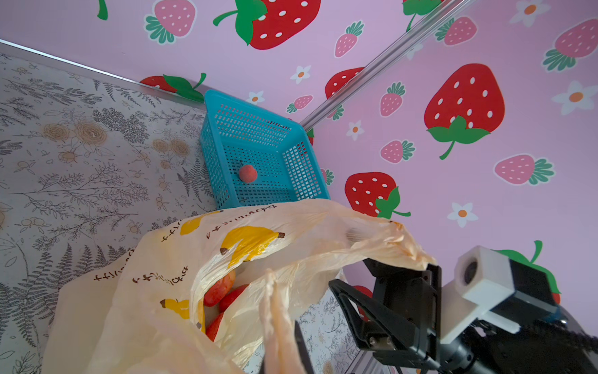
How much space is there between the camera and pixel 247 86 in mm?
635

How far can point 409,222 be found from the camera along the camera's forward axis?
27.94 inches

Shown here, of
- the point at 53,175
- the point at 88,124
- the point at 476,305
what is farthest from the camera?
the point at 88,124

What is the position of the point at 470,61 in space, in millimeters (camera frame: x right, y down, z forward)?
(444, -301, 639)

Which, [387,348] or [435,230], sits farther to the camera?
[435,230]

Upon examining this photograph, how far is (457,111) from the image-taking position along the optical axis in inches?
25.66

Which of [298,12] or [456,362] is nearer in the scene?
[456,362]

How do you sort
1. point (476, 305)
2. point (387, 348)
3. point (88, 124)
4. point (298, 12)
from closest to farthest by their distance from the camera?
point (476, 305) → point (387, 348) → point (88, 124) → point (298, 12)

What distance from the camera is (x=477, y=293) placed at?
0.17 meters

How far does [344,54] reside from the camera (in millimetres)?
683

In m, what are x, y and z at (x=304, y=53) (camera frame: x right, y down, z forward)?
(0.011, -0.325, 0.623)

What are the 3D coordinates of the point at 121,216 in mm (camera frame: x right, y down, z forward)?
(-283, 44, 344)

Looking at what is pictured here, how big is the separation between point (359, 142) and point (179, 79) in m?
0.57

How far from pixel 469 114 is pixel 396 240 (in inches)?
22.45

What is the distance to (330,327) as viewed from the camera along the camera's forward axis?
60.4cm

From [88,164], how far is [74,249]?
12.7 cm

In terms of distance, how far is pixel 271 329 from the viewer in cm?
8.4

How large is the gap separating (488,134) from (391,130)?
23.5 cm

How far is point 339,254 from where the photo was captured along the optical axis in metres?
0.24

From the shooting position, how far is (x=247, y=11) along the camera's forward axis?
465mm

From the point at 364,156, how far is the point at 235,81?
18.15 inches

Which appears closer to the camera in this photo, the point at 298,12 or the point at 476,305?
the point at 476,305

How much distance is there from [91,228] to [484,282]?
0.46 m
